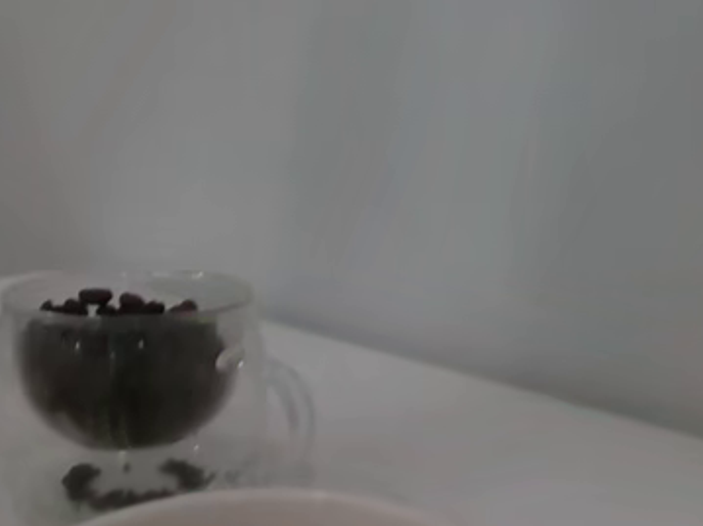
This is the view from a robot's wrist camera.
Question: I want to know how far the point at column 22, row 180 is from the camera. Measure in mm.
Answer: 850 millimetres.

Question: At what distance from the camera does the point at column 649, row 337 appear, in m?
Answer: 0.554 metres.

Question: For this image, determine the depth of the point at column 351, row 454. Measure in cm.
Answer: 51.4 centimetres.

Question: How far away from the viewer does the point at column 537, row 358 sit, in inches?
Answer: 23.5 inches.

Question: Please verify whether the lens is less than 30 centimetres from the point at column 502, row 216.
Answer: No.

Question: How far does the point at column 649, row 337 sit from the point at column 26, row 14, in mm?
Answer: 482 millimetres.

